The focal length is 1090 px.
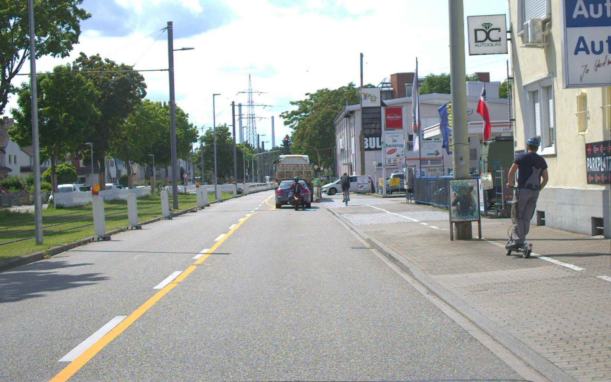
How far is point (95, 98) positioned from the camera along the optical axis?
73.5 m

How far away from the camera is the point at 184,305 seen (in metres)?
12.8

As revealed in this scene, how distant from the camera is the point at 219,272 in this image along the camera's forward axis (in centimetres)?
1741

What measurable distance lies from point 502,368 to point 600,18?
35.9 ft

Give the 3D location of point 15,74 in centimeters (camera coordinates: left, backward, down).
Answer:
(1449, -5484, -563)

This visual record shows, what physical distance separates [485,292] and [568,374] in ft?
19.0

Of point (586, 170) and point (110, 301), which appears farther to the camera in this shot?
point (586, 170)

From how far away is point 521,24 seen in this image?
93.0 ft

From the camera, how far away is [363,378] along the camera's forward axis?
26.4 feet

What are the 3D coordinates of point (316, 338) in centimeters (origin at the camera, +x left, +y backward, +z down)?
(-12, -1005, 139)

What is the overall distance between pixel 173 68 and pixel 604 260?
44.6 m

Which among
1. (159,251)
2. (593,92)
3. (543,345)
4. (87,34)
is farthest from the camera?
(87,34)

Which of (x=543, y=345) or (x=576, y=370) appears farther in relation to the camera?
(x=543, y=345)

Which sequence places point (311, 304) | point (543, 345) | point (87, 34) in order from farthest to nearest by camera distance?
point (87, 34)
point (311, 304)
point (543, 345)

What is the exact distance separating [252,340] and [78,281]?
730 cm

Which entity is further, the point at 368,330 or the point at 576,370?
the point at 368,330

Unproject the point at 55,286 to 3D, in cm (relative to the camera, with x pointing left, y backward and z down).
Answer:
(366, -1609, 145)

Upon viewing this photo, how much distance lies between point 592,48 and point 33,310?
33.3ft

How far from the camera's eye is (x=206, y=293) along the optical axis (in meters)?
14.1

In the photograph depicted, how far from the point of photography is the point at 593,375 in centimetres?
809

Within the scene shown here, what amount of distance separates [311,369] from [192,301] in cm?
495

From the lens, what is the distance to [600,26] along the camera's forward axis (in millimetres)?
17994

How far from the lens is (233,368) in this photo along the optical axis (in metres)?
8.48
